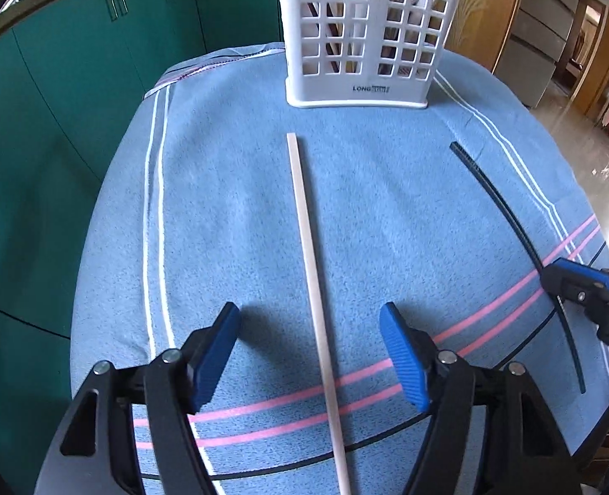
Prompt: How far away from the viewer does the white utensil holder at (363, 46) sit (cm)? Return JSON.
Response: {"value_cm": 15.0}

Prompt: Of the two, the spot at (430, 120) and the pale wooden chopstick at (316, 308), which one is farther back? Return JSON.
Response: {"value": "spot at (430, 120)"}

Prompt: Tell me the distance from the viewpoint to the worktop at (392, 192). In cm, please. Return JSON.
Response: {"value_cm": 16.0}

